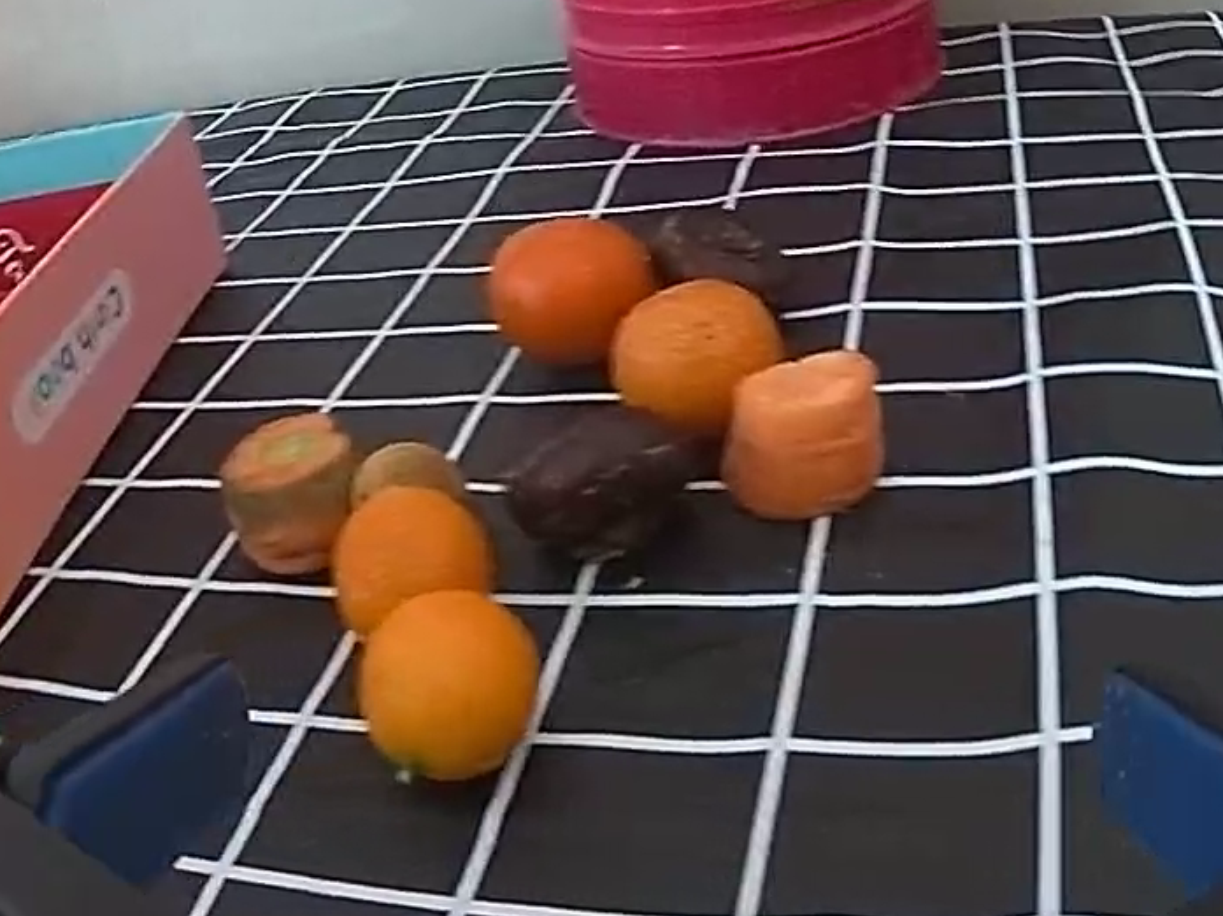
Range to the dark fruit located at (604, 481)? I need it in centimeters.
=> 26.2 cm
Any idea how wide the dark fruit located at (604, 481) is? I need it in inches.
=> 1.4 in
